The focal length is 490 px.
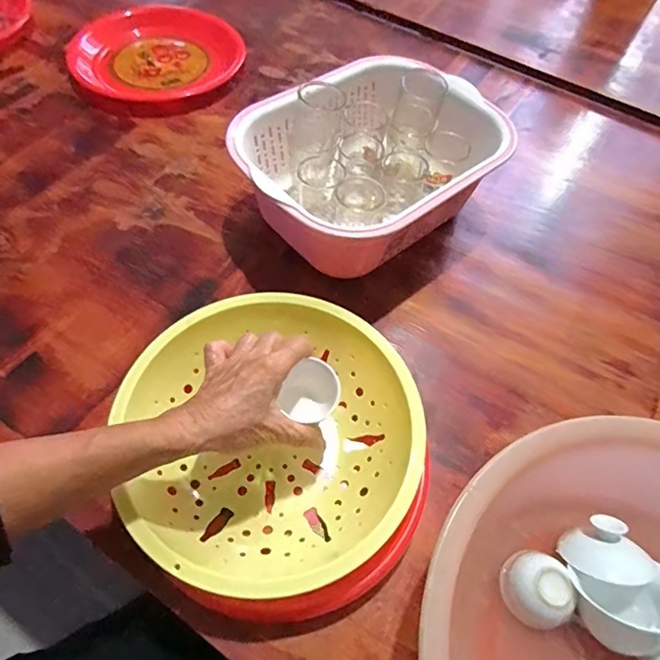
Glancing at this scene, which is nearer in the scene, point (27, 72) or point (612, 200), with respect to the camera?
point (612, 200)

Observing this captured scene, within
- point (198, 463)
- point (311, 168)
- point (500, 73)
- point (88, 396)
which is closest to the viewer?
point (198, 463)

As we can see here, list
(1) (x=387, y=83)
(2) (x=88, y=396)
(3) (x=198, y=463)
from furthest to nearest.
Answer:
(1) (x=387, y=83) > (2) (x=88, y=396) > (3) (x=198, y=463)

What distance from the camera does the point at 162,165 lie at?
659mm

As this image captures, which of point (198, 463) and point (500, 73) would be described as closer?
point (198, 463)

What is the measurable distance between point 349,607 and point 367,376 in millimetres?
196

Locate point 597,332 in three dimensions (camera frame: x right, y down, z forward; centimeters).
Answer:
(30.0, 0.3, 55.1)

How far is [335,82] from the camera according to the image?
62.1cm

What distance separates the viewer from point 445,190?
0.501m

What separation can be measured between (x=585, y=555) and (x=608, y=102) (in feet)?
2.354

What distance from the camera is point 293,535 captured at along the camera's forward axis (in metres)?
0.410

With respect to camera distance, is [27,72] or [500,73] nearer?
[27,72]

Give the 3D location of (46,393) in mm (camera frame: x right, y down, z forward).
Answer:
(-279, 63, 482)

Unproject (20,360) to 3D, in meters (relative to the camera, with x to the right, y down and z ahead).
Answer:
(-0.315, 0.031, 0.500)

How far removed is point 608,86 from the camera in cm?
80.6

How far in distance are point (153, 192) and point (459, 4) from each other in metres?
0.685

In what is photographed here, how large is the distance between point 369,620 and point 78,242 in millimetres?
506

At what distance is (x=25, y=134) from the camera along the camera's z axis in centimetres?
68.8

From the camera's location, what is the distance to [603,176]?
0.698m

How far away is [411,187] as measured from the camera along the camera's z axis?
566mm

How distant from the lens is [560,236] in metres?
0.631

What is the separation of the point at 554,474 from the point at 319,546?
195 millimetres

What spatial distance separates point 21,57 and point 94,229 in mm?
399
